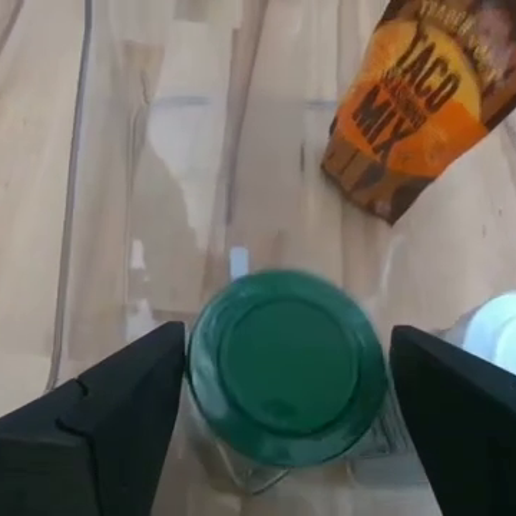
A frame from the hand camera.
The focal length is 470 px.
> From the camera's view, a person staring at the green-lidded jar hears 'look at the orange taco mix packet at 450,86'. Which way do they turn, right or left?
right
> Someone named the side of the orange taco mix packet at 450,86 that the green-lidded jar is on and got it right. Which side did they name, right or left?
left
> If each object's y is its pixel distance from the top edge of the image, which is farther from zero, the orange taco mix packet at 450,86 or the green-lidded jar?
the green-lidded jar
